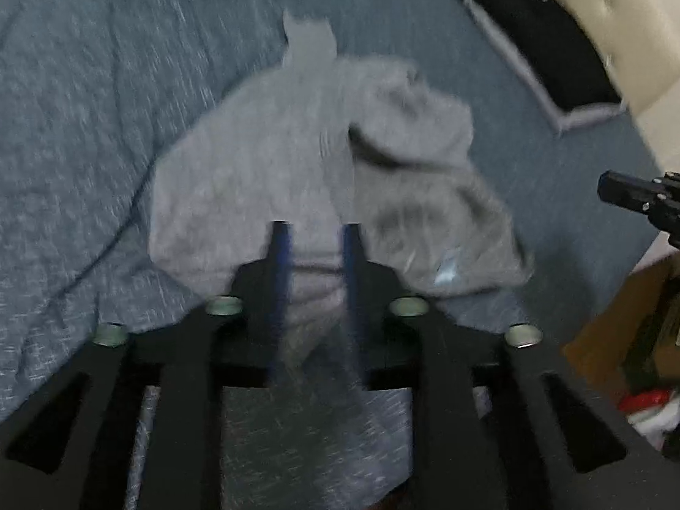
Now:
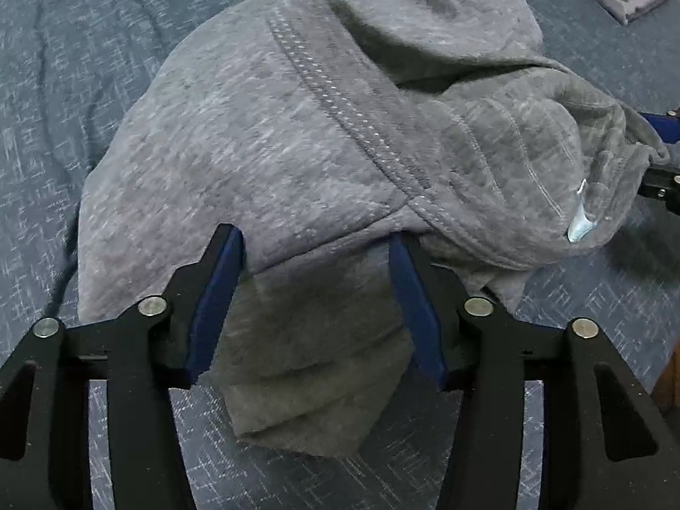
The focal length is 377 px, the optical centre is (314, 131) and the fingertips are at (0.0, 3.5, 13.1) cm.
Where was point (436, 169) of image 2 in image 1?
[373, 226]
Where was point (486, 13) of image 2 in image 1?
[438, 122]
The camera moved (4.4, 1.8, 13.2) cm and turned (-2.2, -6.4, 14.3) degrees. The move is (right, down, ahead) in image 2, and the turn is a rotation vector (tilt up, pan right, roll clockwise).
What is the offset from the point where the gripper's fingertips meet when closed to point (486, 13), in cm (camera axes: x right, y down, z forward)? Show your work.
Match in image 1: (438, 122)
Lens distortion: too large to triangulate
Depth: about 21.2 cm
Right of the camera: about 10.9 cm
Down from the camera: about -7.5 cm
From the fingertips = (right, down, depth) - fingertips = (10.9, -7.5, 21.2) - (0.0, 3.5, 13.1) = (10.9, -11.0, 8.1) cm
Between the fingers? no
